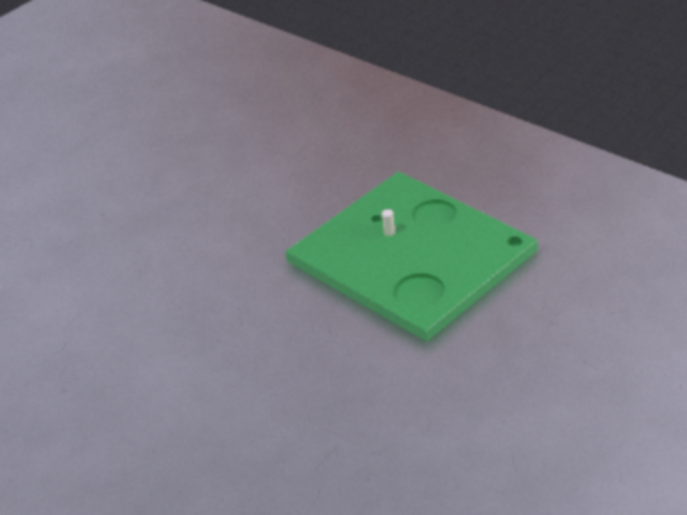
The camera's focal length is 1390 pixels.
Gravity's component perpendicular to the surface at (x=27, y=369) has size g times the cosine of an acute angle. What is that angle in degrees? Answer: Around 0°.
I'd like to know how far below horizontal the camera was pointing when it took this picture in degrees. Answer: Around 40°.
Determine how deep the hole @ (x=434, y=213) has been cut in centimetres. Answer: Around 0.4 centimeters.
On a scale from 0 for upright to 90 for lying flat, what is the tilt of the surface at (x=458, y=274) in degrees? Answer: Around 90°.
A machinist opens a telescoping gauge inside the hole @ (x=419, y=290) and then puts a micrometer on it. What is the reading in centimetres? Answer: Around 3.9 centimeters.
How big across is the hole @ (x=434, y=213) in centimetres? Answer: Around 3.7 centimeters.
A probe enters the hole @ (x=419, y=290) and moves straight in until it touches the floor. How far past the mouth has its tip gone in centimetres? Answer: Around 0.5 centimeters.
